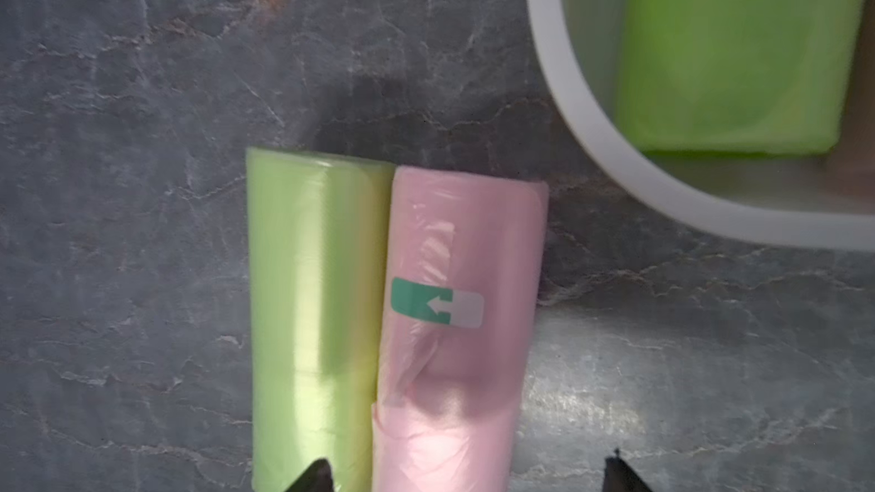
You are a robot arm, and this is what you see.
**If the green roll at column 318, row 197 were moved to the right, would it end up farther from the gripper? (Y/N)**
N

**Taking the green roll at column 318, row 197 as the fixed target, in which direction, right or left, must the pink roll at column 467, row 222 travel within the frame?**
left

